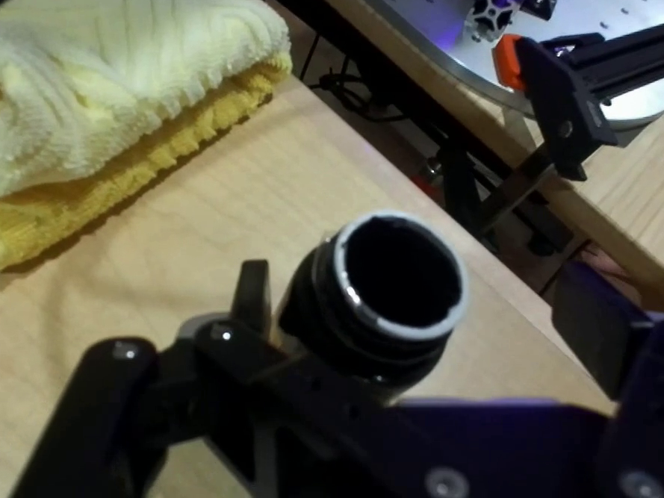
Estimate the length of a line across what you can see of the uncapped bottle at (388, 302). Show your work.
Real size ≈ 4.1 cm
Edges: (314, 249), (446, 344)
Size in pixels = √((446 − 314)² + (344 − 249)²) = 163 px
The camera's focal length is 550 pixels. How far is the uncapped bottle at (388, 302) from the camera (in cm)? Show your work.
Distance from the camera = focal length × real size / size in pixels = 550 × 4.1 / 163 = 13.8 cm
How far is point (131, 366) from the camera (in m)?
0.103
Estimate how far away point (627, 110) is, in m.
0.344
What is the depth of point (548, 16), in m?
0.374
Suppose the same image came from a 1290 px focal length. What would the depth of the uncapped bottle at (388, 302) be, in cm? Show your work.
Distance from the camera = focal length × real size / size in pixels = 1290 × 4.1 / 163 = 32.4 cm
